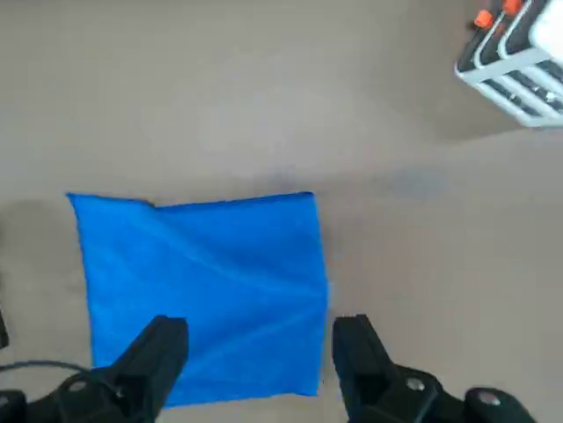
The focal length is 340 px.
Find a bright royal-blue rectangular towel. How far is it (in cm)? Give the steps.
Position in the image: (235, 268)
Opposite edges: (88, 300), (327, 299)
Span in the image = √((327 - 88)² + (300 - 299)²) = 239 px
Real span ≈ 38.4 cm
Depth = focal length × real span / span in the image = 340 × 38.4 / 239 = 54.6 cm
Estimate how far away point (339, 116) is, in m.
0.514
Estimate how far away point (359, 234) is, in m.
0.547
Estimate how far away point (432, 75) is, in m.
0.509
